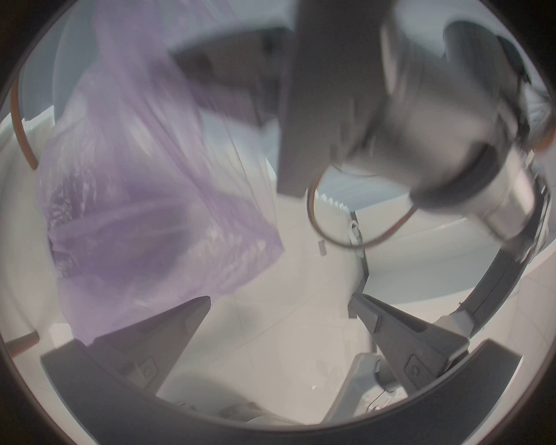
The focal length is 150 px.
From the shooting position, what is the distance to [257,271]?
1.870ft

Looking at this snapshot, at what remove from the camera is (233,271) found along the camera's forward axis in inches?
19.21

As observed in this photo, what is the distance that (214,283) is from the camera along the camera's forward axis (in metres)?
0.427

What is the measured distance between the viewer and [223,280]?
45.2 cm

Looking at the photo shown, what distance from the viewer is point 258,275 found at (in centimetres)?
55.8

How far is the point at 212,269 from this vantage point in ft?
1.424

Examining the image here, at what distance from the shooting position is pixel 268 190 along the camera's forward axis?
761 millimetres

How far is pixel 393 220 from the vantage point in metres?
1.611
